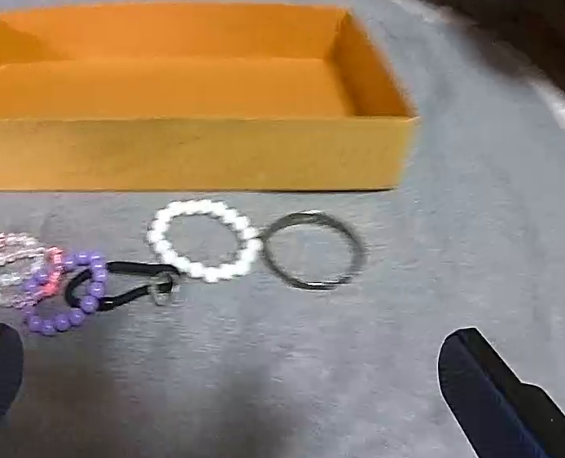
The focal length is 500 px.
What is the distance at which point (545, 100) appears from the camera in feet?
1.615

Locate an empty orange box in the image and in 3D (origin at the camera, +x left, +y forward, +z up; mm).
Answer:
[155,137], at (78, 298, 56)

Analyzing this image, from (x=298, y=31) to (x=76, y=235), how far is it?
29.3cm

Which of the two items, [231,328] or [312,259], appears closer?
[231,328]

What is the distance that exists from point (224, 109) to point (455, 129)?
0.203 meters

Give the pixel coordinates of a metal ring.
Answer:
(313,251)

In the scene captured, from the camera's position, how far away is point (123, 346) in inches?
9.86

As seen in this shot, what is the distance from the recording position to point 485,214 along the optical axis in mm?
348

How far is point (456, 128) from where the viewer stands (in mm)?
419

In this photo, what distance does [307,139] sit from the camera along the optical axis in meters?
0.313

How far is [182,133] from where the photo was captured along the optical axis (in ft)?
0.979

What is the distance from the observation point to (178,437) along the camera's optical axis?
221mm

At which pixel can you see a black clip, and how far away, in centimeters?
(138, 288), 26.8 centimeters

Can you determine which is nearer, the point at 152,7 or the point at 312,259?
the point at 312,259

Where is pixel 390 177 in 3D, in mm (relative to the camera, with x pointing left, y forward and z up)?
(-76, 347, 35)

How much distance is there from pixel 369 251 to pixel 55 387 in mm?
202

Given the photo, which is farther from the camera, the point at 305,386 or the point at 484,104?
the point at 484,104

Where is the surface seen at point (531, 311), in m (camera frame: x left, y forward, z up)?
(-0.161, 0.292, -0.056)

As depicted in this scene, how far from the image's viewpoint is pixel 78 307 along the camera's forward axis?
26.0 centimetres

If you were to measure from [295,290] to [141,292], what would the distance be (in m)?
0.088
